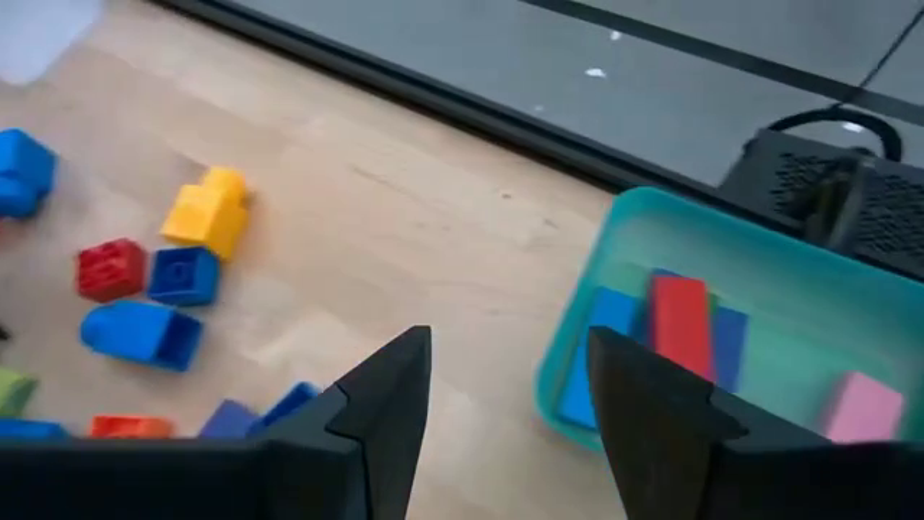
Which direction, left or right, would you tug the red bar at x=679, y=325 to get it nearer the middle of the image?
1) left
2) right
1)
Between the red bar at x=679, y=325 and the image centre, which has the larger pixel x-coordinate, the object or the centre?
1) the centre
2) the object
2)
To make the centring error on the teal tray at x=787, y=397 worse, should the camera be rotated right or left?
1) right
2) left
2)
